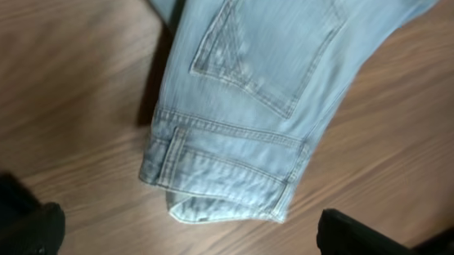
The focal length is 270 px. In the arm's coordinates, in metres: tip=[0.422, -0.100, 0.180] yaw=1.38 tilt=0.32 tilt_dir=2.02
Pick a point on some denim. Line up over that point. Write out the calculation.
Denim: pixel (280, 33)
Spot straight below the gripper: (150, 119)
Offset right in the picture: about 0.126 m
Offset up in the picture: about 0.074 m
Picture right, in the arm's axes = (cos(yaw), sin(yaw)) = (cos(1.38), sin(1.38)) = (0.190, 0.982)
Picture up, in the arm's axes = (-sin(yaw), cos(yaw)) = (-0.982, 0.190)
Move = offset right * picture right + offset up * picture up = 0.126 * (0.190, 0.982) + 0.074 * (-0.982, 0.190) = (-0.049, 0.138) m
New position = tip + move = (0.422, -0.100) + (-0.049, 0.138) = (0.373, 0.038) m
Length of the move = sqrt((-0.049)^2 + 0.138^2) = 0.146 m
Lined up already (within 0.02 m)? 0.146 >= 0.02, so no
